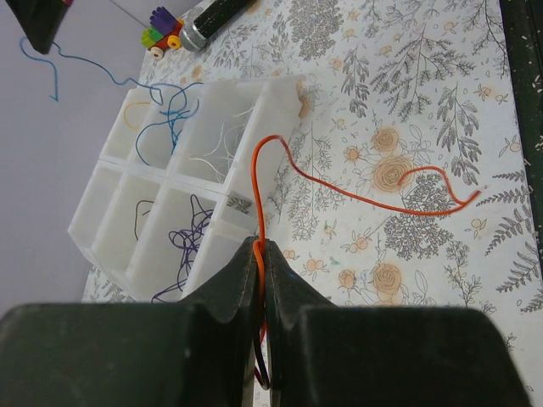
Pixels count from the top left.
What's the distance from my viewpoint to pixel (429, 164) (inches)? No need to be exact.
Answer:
13 in
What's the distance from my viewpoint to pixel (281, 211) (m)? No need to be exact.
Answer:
0.41 m
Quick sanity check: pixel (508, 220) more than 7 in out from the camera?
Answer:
Yes
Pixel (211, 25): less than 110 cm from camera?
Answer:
Yes
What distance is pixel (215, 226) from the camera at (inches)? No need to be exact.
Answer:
14 in
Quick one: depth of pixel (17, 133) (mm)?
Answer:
610 mm
